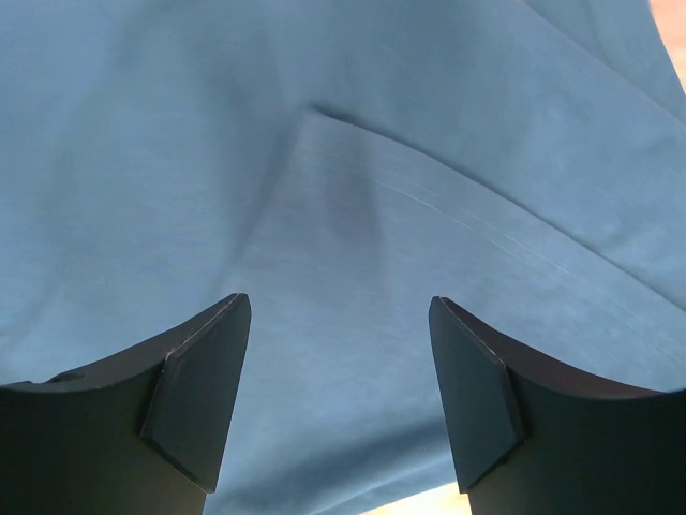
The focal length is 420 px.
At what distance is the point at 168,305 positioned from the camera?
0.744 ft

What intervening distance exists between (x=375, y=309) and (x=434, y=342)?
8.0 centimetres

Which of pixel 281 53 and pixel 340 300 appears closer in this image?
pixel 281 53

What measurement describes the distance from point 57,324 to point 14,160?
0.295ft

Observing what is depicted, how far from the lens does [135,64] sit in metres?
0.191

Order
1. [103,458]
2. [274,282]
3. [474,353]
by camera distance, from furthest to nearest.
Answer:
1. [274,282]
2. [474,353]
3. [103,458]

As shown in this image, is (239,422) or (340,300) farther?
(239,422)

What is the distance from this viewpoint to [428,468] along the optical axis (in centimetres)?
25.4

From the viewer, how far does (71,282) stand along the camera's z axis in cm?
22.5

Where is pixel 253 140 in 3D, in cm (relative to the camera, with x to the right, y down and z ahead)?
(-4.3, -5.5, 19.9)

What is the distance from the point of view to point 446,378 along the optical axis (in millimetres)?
127

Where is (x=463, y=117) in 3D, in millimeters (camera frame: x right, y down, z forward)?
(55, -64, 192)

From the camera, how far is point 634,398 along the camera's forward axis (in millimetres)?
45

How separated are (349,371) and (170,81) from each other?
17.3 cm

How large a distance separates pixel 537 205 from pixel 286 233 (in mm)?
124

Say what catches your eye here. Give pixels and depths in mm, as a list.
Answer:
- cloth (353, 182): 203 mm

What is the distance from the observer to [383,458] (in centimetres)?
25.3

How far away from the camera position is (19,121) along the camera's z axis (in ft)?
0.657
